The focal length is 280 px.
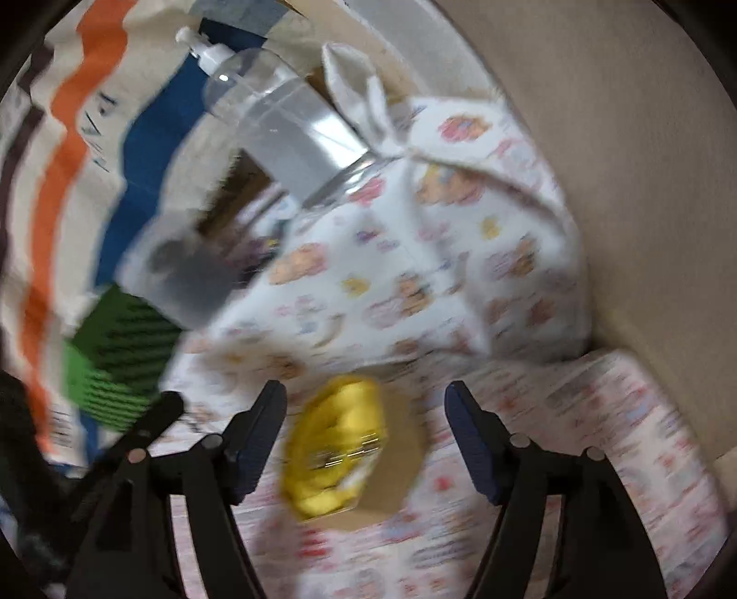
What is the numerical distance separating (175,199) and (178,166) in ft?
0.127

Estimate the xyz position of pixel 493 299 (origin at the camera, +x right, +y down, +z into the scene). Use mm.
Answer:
(105, -9, 217)

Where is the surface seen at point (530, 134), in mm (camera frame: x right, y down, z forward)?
(102, -110, 128)

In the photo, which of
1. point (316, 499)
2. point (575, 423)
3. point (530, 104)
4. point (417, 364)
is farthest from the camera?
point (417, 364)

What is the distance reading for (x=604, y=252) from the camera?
5.08 inches

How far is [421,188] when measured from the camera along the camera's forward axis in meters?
0.159

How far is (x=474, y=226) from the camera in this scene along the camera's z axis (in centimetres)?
17.9

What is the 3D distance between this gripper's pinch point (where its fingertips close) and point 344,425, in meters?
0.108

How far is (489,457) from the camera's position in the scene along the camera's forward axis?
67 mm

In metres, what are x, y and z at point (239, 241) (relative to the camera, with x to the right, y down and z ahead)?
(-0.139, -0.076, 0.281)

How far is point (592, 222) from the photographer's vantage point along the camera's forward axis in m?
0.124

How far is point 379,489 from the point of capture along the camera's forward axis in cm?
14.4

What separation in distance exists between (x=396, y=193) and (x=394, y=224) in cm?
1.9

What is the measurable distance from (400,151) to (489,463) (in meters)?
0.165

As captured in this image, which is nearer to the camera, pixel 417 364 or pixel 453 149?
pixel 453 149

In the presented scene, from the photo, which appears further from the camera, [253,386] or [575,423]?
[253,386]

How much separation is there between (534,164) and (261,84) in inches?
7.49

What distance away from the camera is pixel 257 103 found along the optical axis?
0.500ft

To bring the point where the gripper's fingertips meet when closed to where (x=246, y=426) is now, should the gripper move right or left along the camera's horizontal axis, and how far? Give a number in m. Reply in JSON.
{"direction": "left", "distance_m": 0.040}

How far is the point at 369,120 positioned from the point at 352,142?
2.8 centimetres

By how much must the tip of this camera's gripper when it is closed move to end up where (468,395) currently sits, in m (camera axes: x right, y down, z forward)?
(0.037, -0.005, -0.031)

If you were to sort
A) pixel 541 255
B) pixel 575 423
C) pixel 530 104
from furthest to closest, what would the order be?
pixel 541 255 → pixel 575 423 → pixel 530 104

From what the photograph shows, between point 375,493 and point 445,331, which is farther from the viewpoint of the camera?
point 445,331

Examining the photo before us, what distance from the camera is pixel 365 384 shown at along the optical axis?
0.199 meters

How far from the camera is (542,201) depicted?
0.132 m

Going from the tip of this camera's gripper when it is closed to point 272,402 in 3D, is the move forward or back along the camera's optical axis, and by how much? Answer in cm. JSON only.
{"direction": "back", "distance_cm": 3.0}

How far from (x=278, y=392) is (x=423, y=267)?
117 mm
